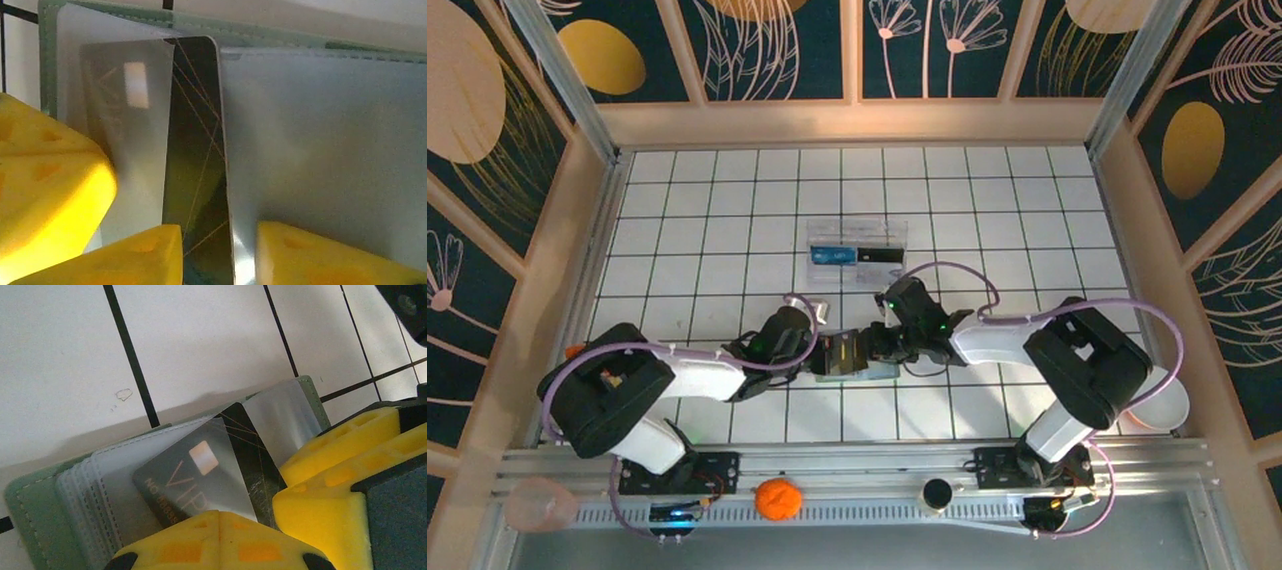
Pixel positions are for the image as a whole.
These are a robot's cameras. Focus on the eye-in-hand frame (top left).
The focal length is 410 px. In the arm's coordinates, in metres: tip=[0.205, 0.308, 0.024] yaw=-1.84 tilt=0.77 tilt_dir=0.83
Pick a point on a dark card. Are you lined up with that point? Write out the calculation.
Dark card: at (192, 141)
Spot straight below the gripper: (219, 243)
Error right in the picture ≈ -0.007 m
Error up in the picture ≈ 0.023 m
Picture right, in the arm's axes = (cos(yaw), sin(yaw)) = (cos(-1.84), sin(-1.84)) = (-0.266, -0.964)
Picture up, in the arm's axes = (-sin(yaw), cos(yaw)) = (0.964, -0.266)
Move = error right × picture right + error up × picture up = -0.007 × (-0.266, -0.964) + 0.023 × (0.964, -0.266) = (0.024, 0.001) m
Target = tip + move = (0.205, 0.308) + (0.024, 0.001) = (0.229, 0.309) m
Distance to move = √(0.024² + 0.001²) = 0.024 m
Lined up (within 0.02 m)? 0.024 ≥ 0.02, so no
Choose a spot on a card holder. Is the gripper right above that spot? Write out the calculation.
Card holder: at (375, 141)
Spot straight below the gripper: (219, 243)
Error right in the picture ≈ 0.032 m
Error up in the picture ≈ 0.027 m
Picture right, in the arm's axes = (cos(yaw), sin(yaw)) = (cos(-1.84), sin(-1.84)) = (-0.266, -0.964)
Picture up, in the arm's axes = (-sin(yaw), cos(yaw)) = (0.964, -0.266)
Move = error right × picture right + error up × picture up = 0.032 × (-0.266, -0.964) + 0.027 × (0.964, -0.266) = (0.018, -0.038) m
Target = tip + move = (0.205, 0.308) + (0.018, -0.038) = (0.223, 0.270) m
Distance to move = √(0.018² + (-0.038)²) = 0.042 m
Lined up (within 0.02 m)? 0.042 ≥ 0.02, so no
